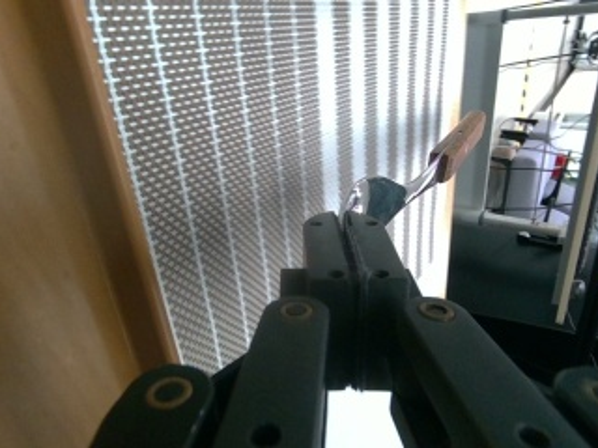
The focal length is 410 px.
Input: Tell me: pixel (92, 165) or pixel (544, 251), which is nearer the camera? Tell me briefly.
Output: Pixel (92, 165) is closer to the camera.
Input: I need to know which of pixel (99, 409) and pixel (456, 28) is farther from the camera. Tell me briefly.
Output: It would be pixel (456, 28).
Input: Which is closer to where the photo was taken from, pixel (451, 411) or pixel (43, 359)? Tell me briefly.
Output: It looks like pixel (451, 411) is nearer.
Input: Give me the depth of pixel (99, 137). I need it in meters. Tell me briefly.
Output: Close to 0.07 meters.
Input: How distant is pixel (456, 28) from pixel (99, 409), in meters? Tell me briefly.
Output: Straight line: 0.26 meters.
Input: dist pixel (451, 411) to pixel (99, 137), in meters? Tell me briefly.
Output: I'd say 0.07 meters.
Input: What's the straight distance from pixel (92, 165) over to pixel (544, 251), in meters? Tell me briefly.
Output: Approximately 2.17 meters.
